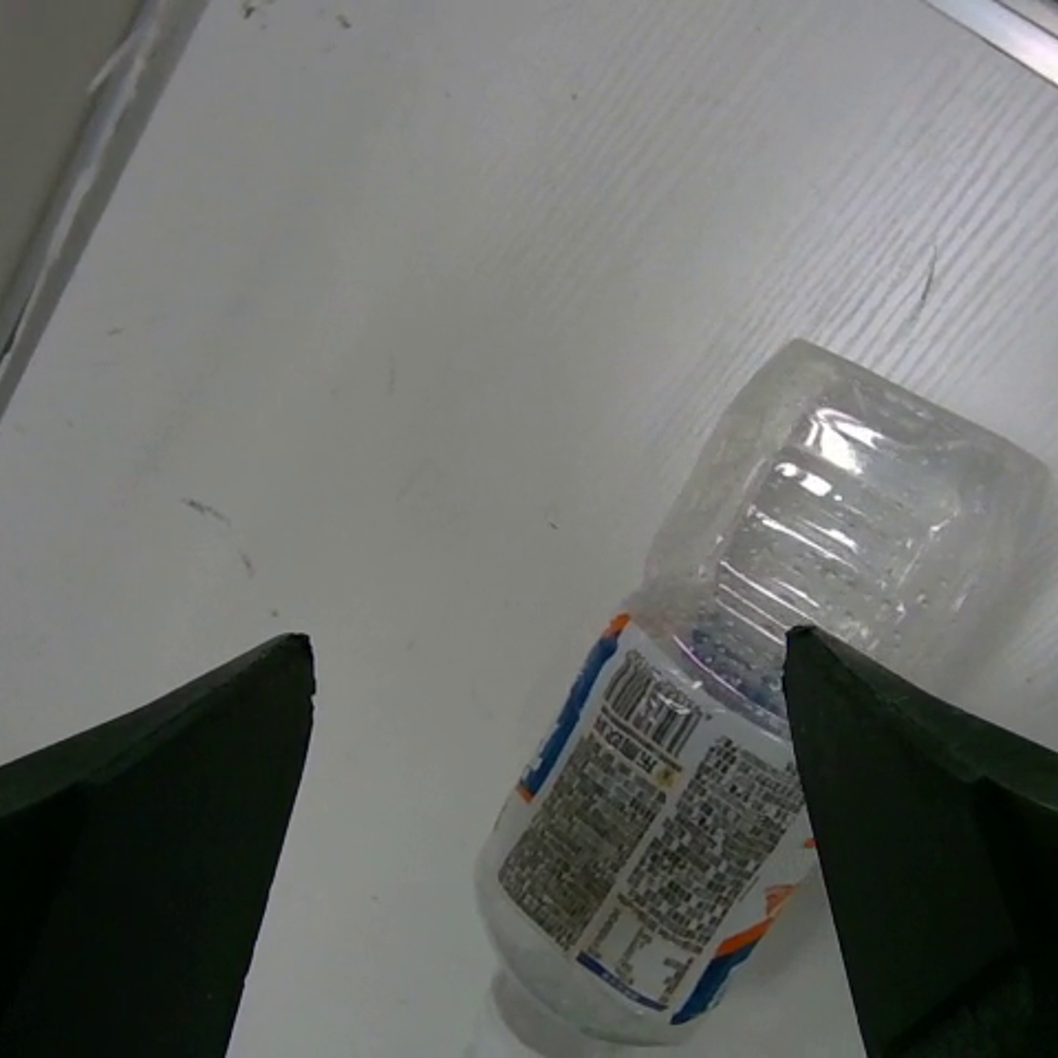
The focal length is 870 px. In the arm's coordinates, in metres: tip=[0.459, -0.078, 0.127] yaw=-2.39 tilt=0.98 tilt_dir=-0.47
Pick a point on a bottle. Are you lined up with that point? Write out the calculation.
Bottle: pixel (847, 508)
Where the gripper would land if lowered straight down: (638, 629)
Offset right in the picture ≈ 0.042 m
Offset up in the picture ≈ 0.024 m
Picture right, in the arm's axes = (cos(yaw), sin(yaw)) = (cos(-2.39), sin(-2.39)) = (-0.731, -0.683)
Picture up, in the arm's axes = (-sin(yaw), cos(yaw)) = (0.683, -0.731)
Move = offset right · picture right + offset up · picture up = 0.042 · (-0.731, -0.683) + 0.024 · (0.683, -0.731) = (-0.014, -0.046) m
Goal = tip + move = (0.459, -0.078) + (-0.014, -0.046) = (0.445, -0.124) m
Distance to move = √((-0.014)² + (-0.046)²) = 0.048 m
Lined up (within 0.02 m)? 0.048 ≥ 0.02, so no
